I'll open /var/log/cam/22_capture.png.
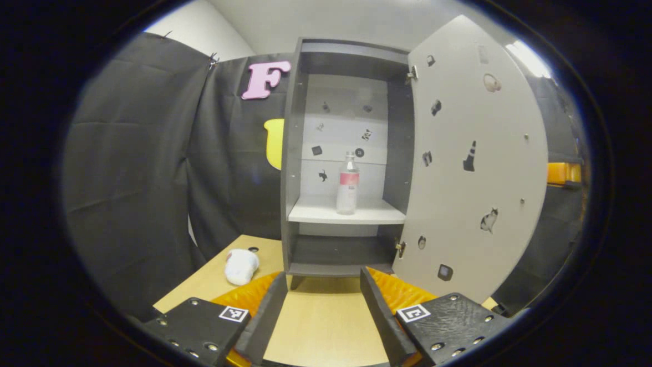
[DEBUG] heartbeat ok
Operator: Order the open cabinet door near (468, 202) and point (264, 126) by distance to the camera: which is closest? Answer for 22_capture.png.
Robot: open cabinet door near (468, 202)
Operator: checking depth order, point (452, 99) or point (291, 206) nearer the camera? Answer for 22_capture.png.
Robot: point (452, 99)
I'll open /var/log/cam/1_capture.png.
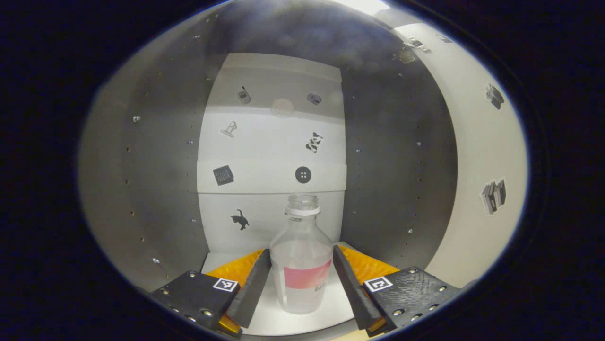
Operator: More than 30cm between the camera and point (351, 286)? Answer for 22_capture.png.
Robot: yes
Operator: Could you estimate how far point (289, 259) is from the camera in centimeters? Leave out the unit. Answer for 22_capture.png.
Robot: 53.5
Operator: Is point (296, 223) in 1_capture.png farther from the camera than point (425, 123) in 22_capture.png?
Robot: no
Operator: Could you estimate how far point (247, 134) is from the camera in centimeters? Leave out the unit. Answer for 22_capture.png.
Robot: 92.2
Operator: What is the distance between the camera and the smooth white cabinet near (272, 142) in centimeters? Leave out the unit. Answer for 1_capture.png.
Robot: 34.6
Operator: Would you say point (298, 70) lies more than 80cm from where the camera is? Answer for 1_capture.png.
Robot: no
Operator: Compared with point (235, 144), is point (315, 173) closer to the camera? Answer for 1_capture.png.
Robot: no
